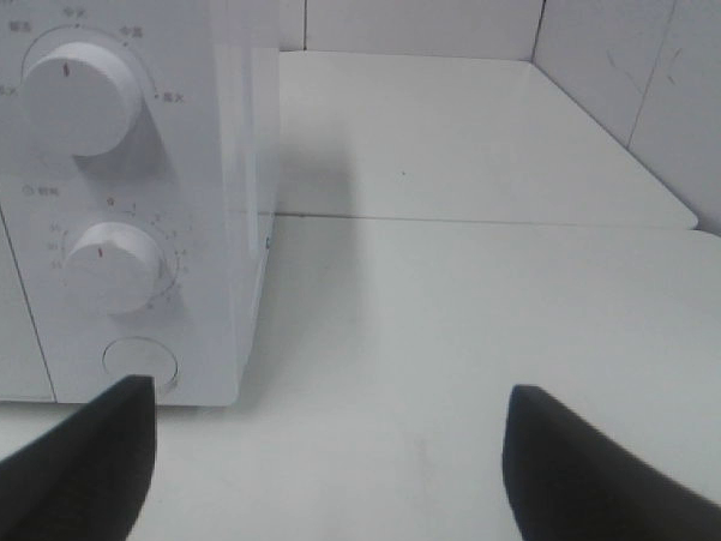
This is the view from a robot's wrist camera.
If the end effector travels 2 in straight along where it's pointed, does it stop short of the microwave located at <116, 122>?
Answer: Yes
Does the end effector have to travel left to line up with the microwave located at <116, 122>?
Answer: Yes
